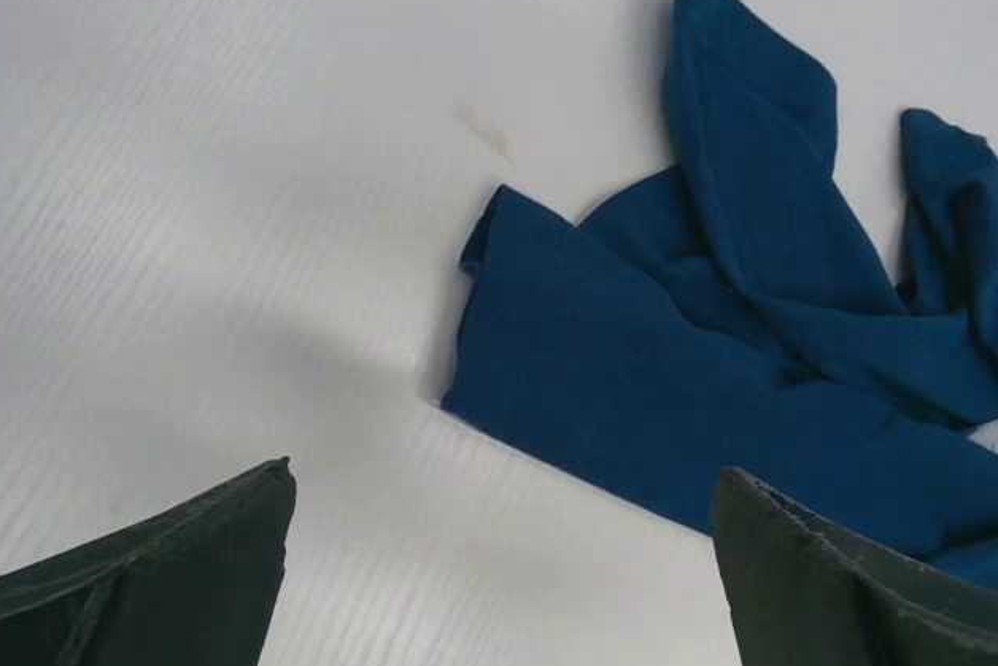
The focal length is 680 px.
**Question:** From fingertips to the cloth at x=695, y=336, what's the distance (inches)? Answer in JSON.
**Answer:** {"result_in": 6.2}

